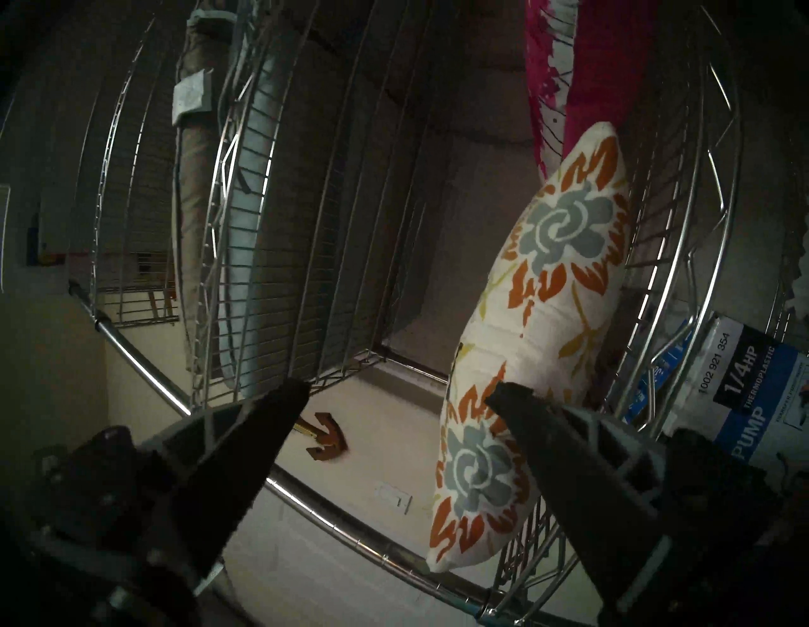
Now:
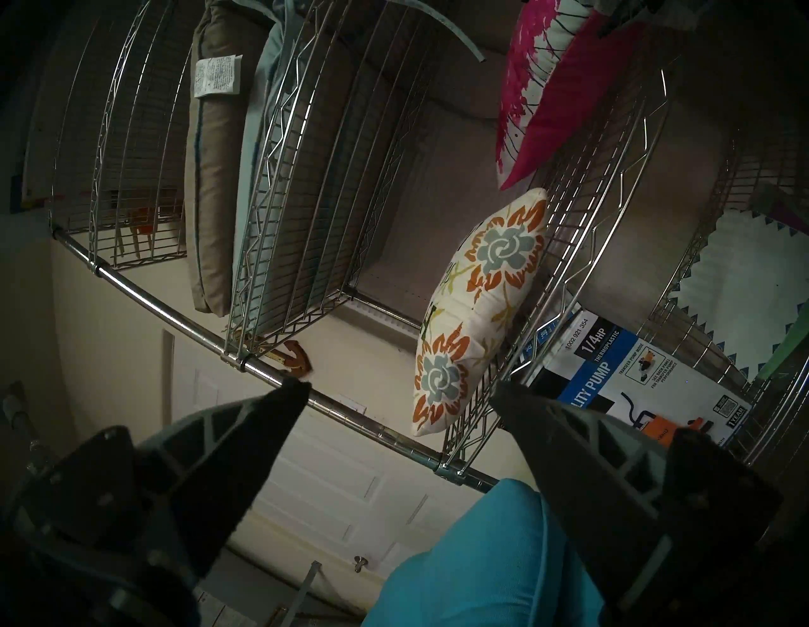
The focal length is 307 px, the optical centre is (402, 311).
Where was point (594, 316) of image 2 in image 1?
[738, 327]
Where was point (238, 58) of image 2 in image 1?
[208, 72]
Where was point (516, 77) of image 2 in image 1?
[537, 47]
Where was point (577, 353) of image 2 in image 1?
[718, 399]
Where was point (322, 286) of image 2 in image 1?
[340, 343]
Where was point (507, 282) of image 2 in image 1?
[579, 283]
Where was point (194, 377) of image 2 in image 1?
hidden
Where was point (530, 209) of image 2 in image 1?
[593, 153]
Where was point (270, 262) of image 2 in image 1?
[248, 303]
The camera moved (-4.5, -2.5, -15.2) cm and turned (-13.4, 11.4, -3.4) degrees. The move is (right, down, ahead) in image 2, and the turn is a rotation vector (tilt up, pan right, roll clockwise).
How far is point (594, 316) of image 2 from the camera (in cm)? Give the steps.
In image 1: (738, 327)
Lens distortion: too large to triangulate
Depth ≈ 34.1 cm
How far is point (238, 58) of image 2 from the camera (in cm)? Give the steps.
In image 1: (208, 72)
Lens distortion: too large to triangulate
Depth ≈ 32.5 cm
